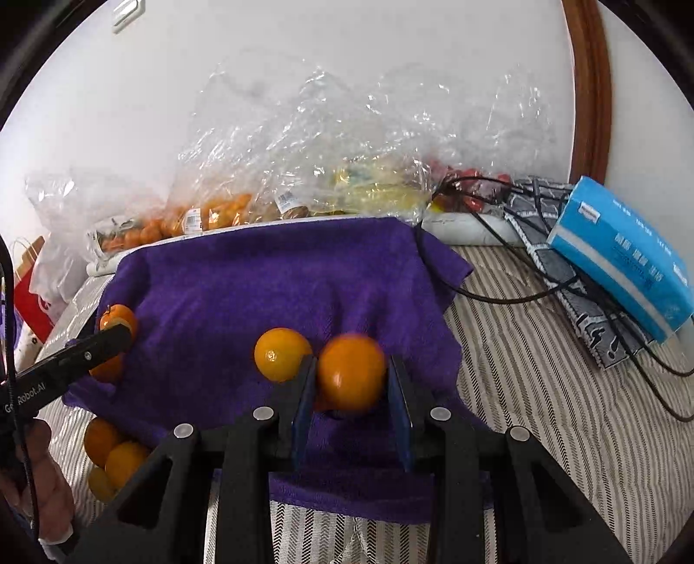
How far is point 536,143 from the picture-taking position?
29.0 cm

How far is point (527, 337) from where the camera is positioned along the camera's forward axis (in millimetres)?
162

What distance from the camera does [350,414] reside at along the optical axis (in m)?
0.107

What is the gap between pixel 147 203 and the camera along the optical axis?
353 millimetres

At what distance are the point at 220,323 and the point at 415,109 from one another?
1.089 ft

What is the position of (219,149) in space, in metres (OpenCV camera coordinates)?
(-0.190, -0.208, 0.304)

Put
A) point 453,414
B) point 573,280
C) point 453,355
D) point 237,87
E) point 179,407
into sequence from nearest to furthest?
point 453,414, point 453,355, point 179,407, point 573,280, point 237,87

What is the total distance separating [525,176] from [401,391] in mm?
420

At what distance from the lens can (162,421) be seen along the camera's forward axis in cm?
13.6

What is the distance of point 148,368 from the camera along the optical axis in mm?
170

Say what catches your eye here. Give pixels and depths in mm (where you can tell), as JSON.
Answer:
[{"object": "small orange", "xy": [282, 353], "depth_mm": 140}, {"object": "towel", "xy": [260, 294], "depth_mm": 219}, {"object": "blue tissue pack", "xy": [620, 251]}]

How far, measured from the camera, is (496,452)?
62 millimetres

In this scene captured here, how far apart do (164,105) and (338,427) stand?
1.677ft

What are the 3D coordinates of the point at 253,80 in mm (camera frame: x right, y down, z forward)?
(-136, -292, 257)

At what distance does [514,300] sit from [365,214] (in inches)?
5.89

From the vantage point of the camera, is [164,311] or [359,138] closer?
[164,311]

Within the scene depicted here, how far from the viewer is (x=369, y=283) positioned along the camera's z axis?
0.690ft

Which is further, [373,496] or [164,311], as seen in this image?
[164,311]
